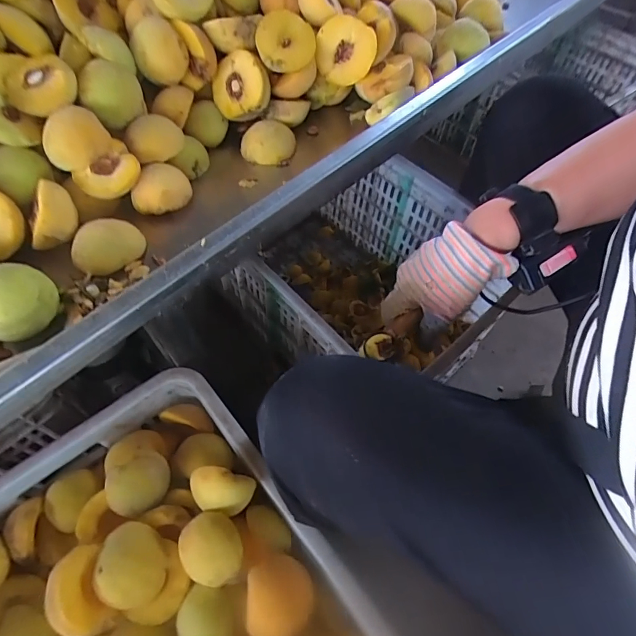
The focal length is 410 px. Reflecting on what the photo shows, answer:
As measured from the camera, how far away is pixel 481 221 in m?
0.393

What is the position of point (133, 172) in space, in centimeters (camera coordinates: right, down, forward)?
(-18.9, -14.9, 42.2)

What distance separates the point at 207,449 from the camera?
1.544 feet

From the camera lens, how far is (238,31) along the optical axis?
462 millimetres

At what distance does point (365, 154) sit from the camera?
447mm

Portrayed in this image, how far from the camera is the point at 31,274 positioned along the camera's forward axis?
1.130ft

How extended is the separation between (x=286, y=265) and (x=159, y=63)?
0.488m

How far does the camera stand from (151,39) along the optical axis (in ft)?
1.454

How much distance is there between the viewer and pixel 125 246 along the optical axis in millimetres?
405

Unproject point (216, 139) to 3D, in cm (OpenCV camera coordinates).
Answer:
(-12.8, -22.5, 52.0)

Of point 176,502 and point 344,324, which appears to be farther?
point 344,324

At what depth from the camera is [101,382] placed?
22.68 inches

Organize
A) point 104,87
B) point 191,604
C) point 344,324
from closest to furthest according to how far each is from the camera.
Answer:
point 191,604, point 104,87, point 344,324

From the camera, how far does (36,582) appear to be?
0.431 meters

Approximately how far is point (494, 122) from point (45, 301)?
20.69 inches

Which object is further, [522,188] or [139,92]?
[139,92]

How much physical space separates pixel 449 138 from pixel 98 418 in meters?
0.944

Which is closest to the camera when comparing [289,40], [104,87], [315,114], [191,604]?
[191,604]

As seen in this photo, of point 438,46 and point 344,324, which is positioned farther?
point 344,324

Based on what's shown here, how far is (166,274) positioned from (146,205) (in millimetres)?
139

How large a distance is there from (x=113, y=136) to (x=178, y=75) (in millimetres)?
111

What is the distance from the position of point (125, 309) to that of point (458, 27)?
1.795 feet

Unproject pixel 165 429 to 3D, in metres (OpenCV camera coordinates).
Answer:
(-0.195, 0.142, 0.527)
